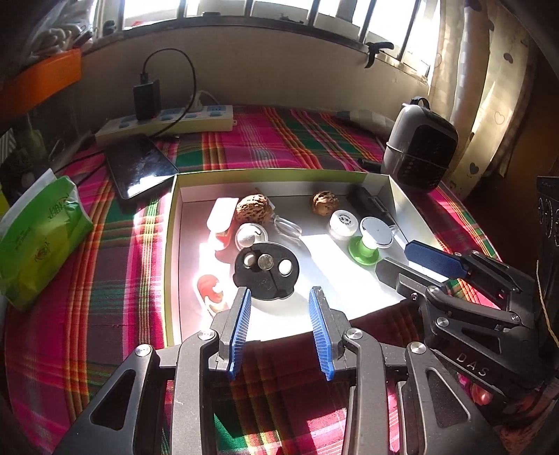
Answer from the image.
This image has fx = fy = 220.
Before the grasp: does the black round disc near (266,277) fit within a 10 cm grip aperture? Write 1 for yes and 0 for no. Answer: 1
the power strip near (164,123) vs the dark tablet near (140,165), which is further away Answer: The power strip
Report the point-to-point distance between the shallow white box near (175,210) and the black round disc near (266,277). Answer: Roughly 9.1 cm
